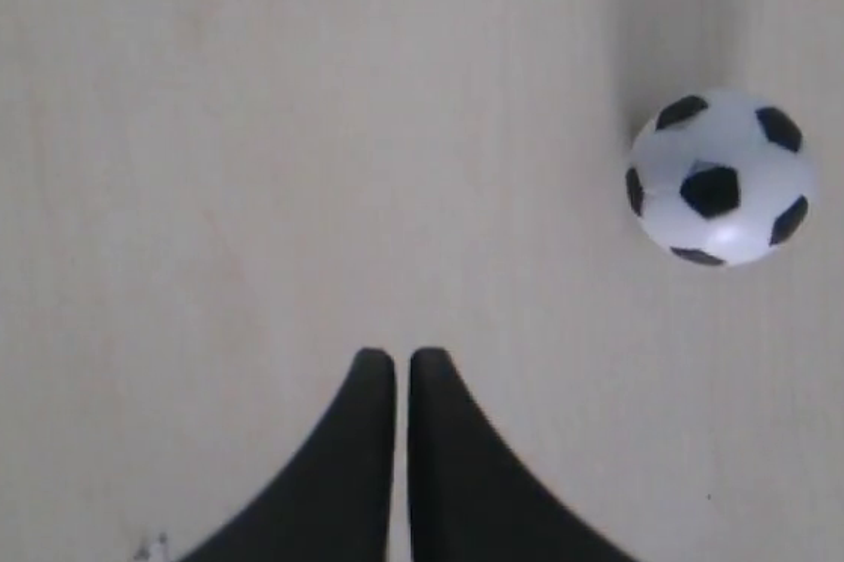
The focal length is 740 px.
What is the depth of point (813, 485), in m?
0.19
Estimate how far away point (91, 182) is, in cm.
15.7
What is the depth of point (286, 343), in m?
0.17
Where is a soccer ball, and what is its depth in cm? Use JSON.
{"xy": [720, 179], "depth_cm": 13.9}
